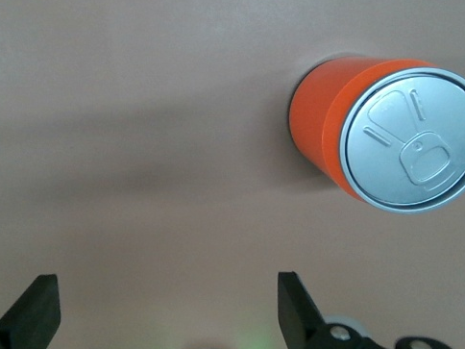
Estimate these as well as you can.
Query: Measure the sideways offset of the can @ (397, 131) from the jaws.
Result: Right 234mm.
Query: To center the gripper's aim on the can @ (397, 131), which vertical direction in the camera picture?
Result: Up.
Query: After a 400mm push forward along its pointing axis, is the end effector still shy of the grey pull-tab lid @ (416, 136)? Yes or no?
Result: No.
Query: How much more forward travel do the fingers need to be level with the can @ (397, 131)?
Result: 242mm.
Query: The grey pull-tab lid @ (416, 136) right of the gripper? Yes or no?
Result: Yes.
Query: In the wrist camera, up or down from the end effector centerline, how far is the grey pull-tab lid @ (416, 136)?
Result: Up 39mm.
